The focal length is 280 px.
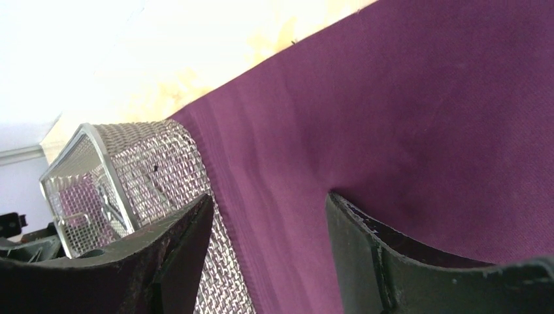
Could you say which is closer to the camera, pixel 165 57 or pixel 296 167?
pixel 296 167

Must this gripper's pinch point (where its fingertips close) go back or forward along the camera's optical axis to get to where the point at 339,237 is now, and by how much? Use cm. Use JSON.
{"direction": "back", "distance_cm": 2.8}

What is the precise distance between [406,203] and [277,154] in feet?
0.243

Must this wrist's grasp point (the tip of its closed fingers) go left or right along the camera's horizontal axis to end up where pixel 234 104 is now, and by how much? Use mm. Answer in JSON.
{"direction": "left", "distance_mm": 23}

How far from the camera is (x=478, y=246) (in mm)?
107

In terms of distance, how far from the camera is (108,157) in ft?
0.558

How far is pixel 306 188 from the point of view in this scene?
0.158 m

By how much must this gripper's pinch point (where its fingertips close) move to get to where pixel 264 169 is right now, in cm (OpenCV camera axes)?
(-0.4, -1.4, 2.7)

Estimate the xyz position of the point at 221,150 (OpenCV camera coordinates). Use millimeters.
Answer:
(-40, -6, 200)

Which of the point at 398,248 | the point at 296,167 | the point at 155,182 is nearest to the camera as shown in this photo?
the point at 398,248

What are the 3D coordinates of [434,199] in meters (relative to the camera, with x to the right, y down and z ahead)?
(0.064, 0.017, 0.114)

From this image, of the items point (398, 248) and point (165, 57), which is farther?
point (165, 57)

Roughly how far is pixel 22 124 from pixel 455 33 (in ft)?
2.153

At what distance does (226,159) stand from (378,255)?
14.0 cm

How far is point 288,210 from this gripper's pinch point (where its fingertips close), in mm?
27

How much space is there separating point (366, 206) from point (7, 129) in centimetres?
65.1

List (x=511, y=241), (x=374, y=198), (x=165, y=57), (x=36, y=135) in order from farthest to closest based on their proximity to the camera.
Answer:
(x=36, y=135) > (x=165, y=57) > (x=374, y=198) > (x=511, y=241)

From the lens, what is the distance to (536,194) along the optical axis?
91mm

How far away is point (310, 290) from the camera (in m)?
0.178

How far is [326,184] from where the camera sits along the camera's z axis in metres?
0.147

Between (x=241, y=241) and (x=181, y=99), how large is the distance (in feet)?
0.388

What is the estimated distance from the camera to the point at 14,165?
28.08 inches

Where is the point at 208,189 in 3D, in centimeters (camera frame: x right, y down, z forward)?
(-5.1, 2.3, 21.0)

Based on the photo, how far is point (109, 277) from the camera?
0.180 ft

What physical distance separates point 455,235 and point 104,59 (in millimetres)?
344

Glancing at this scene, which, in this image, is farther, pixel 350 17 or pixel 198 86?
pixel 198 86

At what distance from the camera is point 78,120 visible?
16.64 inches
